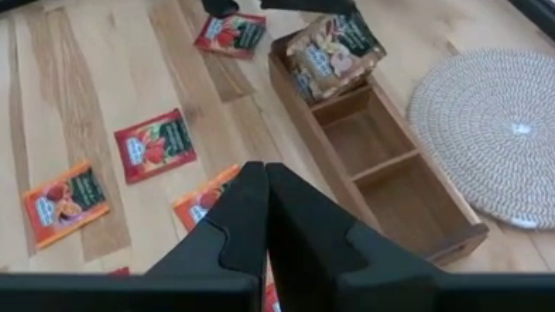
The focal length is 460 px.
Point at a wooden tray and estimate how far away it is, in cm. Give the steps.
Location: (390, 185)
Edge pixels: (328, 180), (405, 122)
Size in the image = sqrt((405 - 328)^2 + (180 - 122)^2) = 96 px
Actual size: about 8.5 cm
Depth = focal length * actual size / size in the image = 460 * 8.5 / 96 = 40.7 cm
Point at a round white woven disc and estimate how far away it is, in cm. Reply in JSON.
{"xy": [531, 137], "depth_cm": 42.1}
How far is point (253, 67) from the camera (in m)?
0.53
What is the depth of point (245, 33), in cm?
55.4
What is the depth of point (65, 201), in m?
0.46
